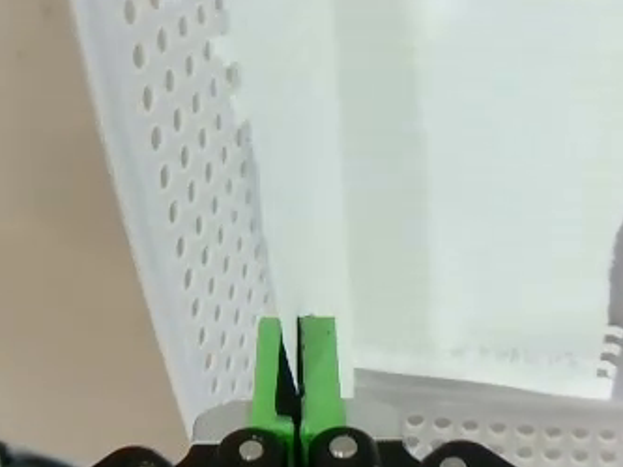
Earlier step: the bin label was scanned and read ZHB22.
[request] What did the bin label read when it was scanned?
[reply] ZHB22
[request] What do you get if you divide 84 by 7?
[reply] Dividing 84 by 7 gives 12.
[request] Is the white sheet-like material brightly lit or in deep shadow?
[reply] Brightly lit
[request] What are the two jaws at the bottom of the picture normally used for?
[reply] Gripping and holding objects
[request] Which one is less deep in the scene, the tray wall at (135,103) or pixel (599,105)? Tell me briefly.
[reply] Closer: the tray wall at (135,103)
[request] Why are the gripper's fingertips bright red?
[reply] They aren't red; they're green.
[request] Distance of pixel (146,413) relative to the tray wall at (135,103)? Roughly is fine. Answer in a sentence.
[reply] My estimate is 10 in.
